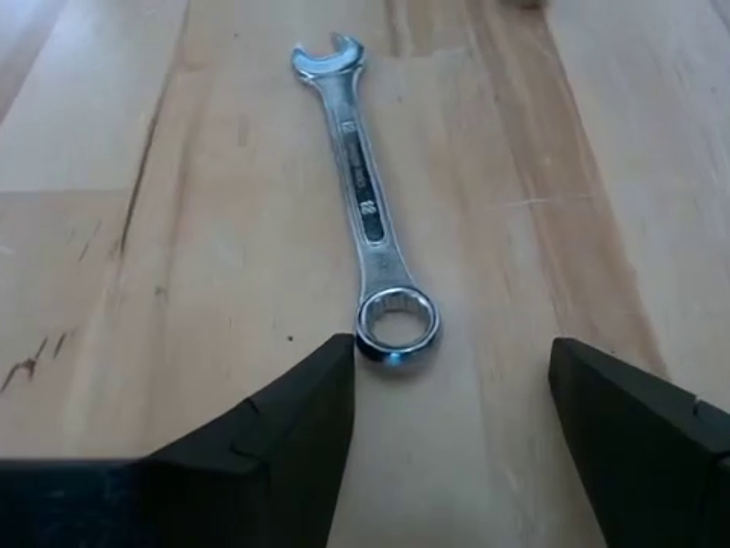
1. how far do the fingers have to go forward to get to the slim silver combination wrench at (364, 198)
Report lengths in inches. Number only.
1.3
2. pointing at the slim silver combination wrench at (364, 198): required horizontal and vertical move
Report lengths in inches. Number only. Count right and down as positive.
[-0.9, -1.2]
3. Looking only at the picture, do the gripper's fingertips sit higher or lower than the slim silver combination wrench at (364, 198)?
lower
